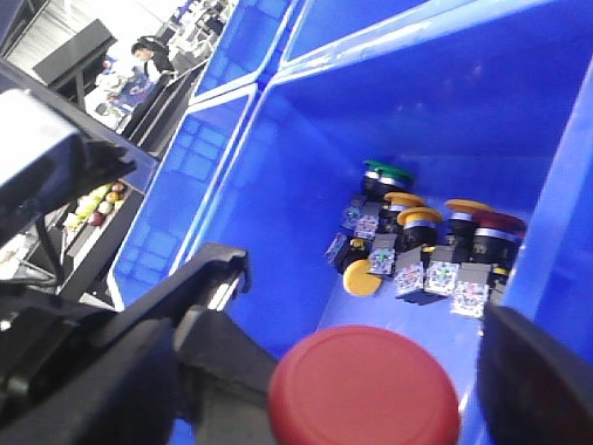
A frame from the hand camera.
point x=450, y=412 z distance from camera = 9.4 centimetres
direct distance point x=260, y=444–point x=252, y=77 = 52.6 centimetres
range point x=523, y=12 to point x=121, y=157 = 18.6 centimetres
which nearer point x=523, y=12 vs point x=121, y=157 = point x=121, y=157
